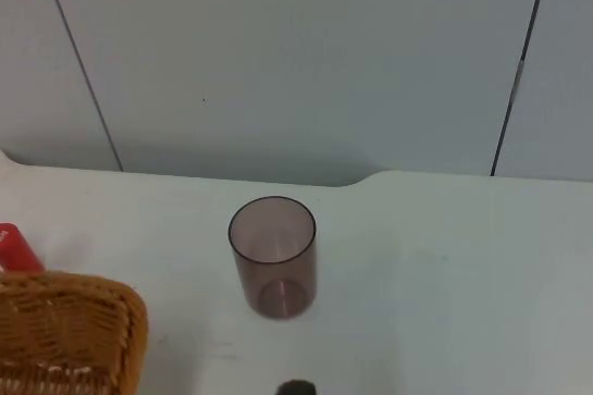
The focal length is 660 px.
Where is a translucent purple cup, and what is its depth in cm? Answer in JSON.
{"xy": [272, 232], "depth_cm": 56.4}
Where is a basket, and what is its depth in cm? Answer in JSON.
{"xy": [73, 330], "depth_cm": 50.1}
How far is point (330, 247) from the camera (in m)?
0.641
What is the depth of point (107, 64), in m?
0.622
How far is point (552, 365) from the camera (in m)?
0.560
